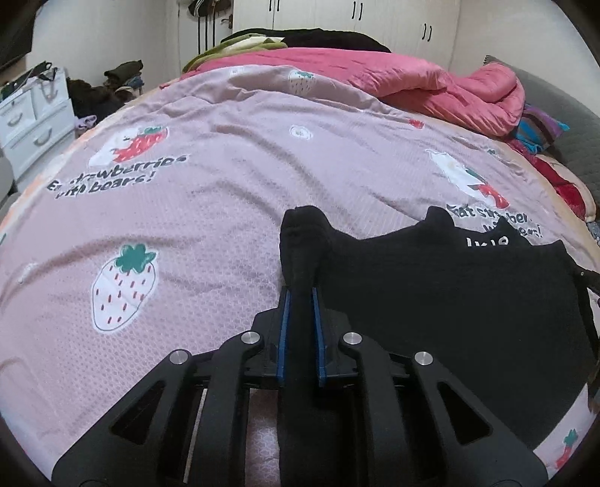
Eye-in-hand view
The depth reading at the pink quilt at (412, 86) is 57.3 centimeters.
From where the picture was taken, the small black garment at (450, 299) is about 13.8 centimeters away.
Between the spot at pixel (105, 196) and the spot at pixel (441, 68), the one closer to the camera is the spot at pixel (105, 196).
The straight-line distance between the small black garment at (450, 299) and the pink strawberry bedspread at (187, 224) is 21.1 centimeters.
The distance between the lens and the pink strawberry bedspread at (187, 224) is 17.2 centimeters.
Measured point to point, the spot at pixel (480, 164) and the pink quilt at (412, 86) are 39.5 centimeters apart.
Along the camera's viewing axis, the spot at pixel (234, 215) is 18.3 centimeters out.
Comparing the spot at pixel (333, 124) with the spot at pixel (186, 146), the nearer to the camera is the spot at pixel (186, 146).
